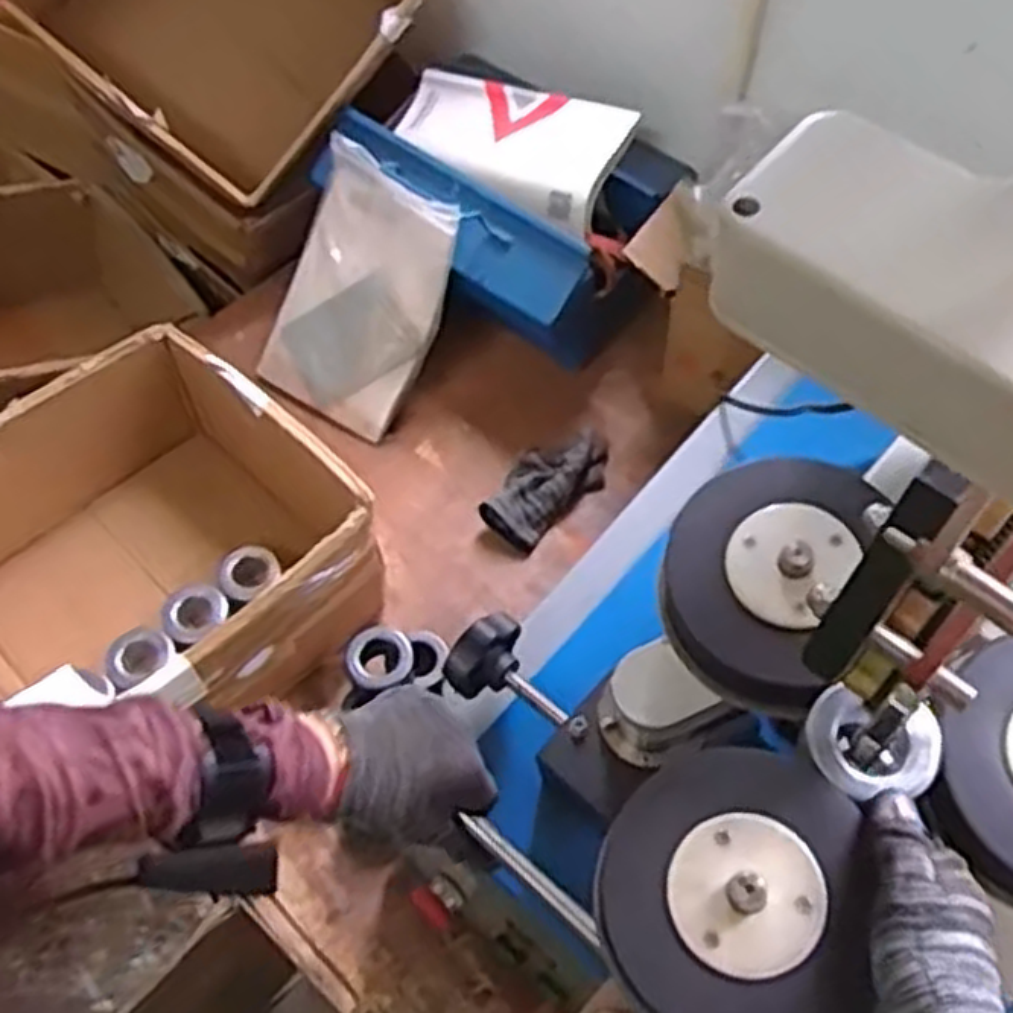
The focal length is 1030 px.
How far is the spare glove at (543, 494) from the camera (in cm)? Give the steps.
Opposite edges: (494, 533), (600, 437)
Actual size ≈ 15.1 cm
Size in pixels = √((600 - 494)² + (533 - 437)²) = 143 px
Depth = focal length × actual size / size in pixels = 1030 × 15.1 / 143 = 108.8 cm
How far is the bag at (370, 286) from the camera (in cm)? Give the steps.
Opposite edges: (401, 183), (326, 417)
Actual size ≈ 26.6 cm
Size in pixels = √((401 - 326)² + (417 - 183)²) = 246 px
Depth = focal length × actual size / size in pixels = 1030 × 26.6 / 246 = 111.4 cm
